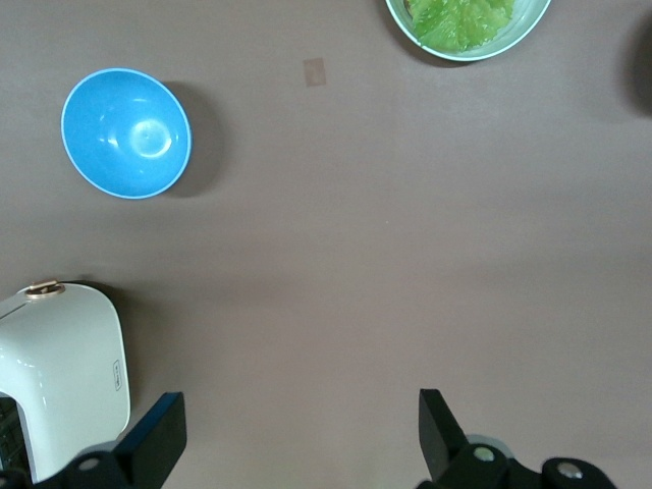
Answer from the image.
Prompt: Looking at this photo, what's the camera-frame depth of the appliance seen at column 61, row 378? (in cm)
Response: 39.7

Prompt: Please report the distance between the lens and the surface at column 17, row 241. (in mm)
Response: 499

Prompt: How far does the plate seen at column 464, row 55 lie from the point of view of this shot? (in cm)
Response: 44.7

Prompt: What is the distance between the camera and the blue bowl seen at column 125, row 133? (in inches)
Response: 18.1

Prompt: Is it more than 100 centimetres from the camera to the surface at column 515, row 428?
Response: no

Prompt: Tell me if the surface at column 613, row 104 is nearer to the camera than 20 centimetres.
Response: no

